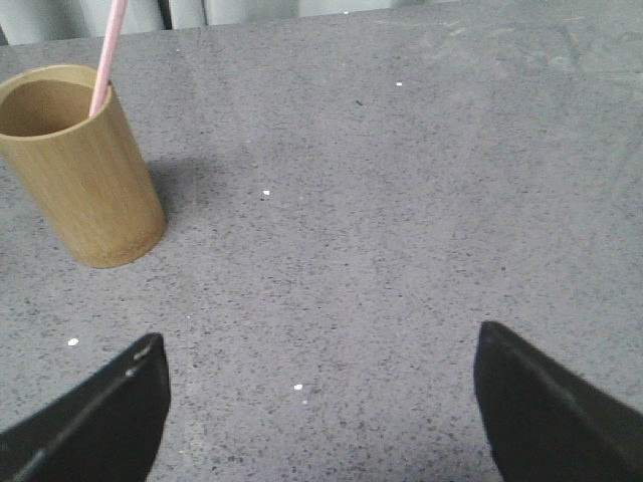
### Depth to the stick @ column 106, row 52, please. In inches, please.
Around 12.0 inches.

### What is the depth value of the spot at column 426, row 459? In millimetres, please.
Depth: 291 millimetres.

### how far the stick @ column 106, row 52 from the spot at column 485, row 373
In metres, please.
Roughly 0.293 metres in a straight line.

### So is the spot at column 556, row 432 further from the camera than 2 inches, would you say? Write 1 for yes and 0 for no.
1

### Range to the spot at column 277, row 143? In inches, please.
It's 18.8 inches away.

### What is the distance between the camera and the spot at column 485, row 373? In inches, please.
Somewhere near 4.2 inches.

